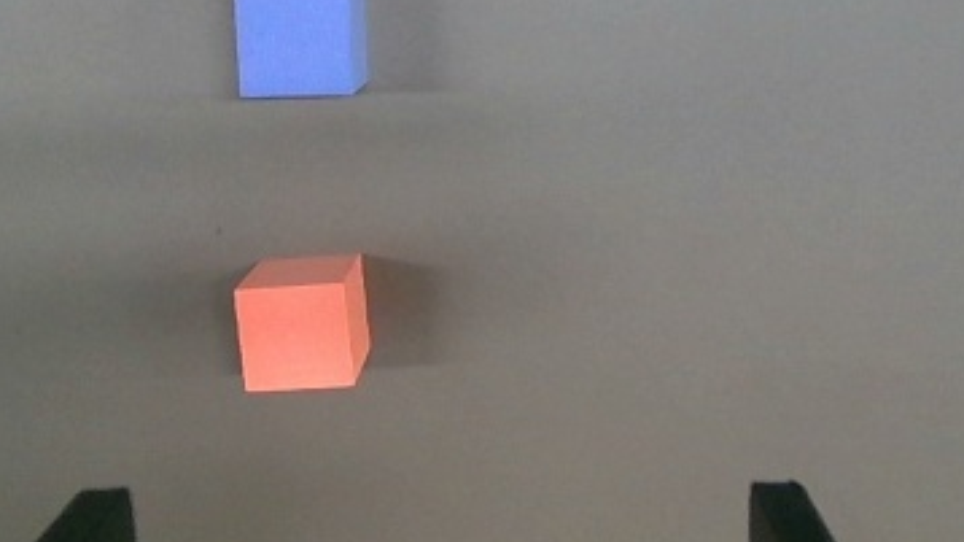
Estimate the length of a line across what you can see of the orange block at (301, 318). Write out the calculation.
True size: about 7.3 cm
Edges: (298, 260), (306, 389)
Apparent size = sqrt((306 - 298)^2 + (389 - 260)^2) = 129 px
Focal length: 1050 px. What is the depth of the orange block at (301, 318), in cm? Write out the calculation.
Depth = focal length * true size / apparent size = 1050 * 7.3 / 129 = 59.4 cm
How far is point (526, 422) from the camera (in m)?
0.644
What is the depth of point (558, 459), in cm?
64.8
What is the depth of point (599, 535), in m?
0.656
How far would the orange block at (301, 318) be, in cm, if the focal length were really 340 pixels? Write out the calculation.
Depth = focal length * true size / apparent size = 340 * 7.3 / 129 = 19.2 cm
